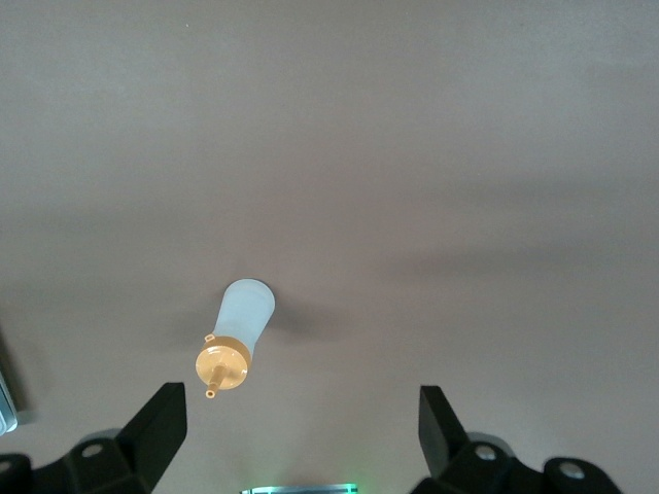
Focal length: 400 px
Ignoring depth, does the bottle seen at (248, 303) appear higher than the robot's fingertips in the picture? Yes.
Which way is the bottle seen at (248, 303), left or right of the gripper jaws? Left.
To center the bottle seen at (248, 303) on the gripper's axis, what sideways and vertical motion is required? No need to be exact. Left 9 centimeters; down 4 centimeters.
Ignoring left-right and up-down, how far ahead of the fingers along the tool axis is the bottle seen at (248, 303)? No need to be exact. 32 centimeters.
